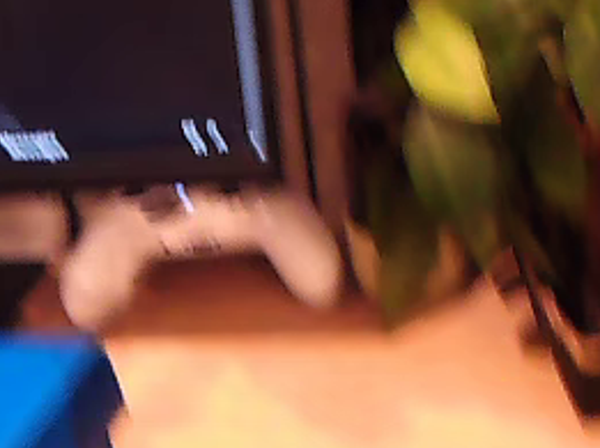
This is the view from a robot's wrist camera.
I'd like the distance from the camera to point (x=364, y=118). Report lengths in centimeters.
approximately 54.9 centimeters
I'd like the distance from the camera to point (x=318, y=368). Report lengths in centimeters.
approximately 52.7 centimeters
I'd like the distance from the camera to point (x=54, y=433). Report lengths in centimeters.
approximately 31.6 centimeters
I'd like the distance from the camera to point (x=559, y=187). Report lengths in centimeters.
approximately 44.9 centimeters
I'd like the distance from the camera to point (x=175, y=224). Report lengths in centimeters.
approximately 60.0 centimeters
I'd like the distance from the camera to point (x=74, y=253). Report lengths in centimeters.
approximately 60.1 centimeters
